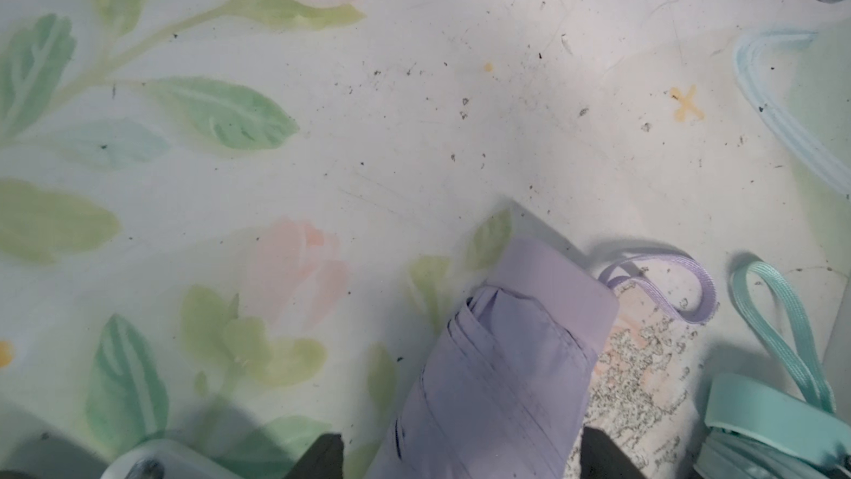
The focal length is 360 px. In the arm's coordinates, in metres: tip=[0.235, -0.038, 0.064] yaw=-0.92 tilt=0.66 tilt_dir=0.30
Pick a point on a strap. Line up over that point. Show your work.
Strap: pixel (802, 365)
Going straight down, the gripper lands at: (438, 403)
Gap right in the picture ≈ 0.178 m
Gap up in the picture ≈ 0.001 m
Picture right, in the arm's axes = (cos(yaw), sin(yaw)) = (cos(-0.92), sin(-0.92)) = (0.606, -0.796)
Picture up, in the arm's axes = (-sin(yaw), cos(yaw)) = (0.796, 0.606)
Move = gap right × picture right + gap up × picture up = 0.178 × (0.606, -0.796) + 0.001 × (0.796, 0.606) = (0.109, -0.141) m
Goal = tip + move = (0.235, -0.038) + (0.109, -0.141) = (0.344, -0.179) m
Distance to move = √(0.109² + (-0.141)²) = 0.178 m
Lined up to begin with (within 0.02 m)? 0.178 ≥ 0.02, so no
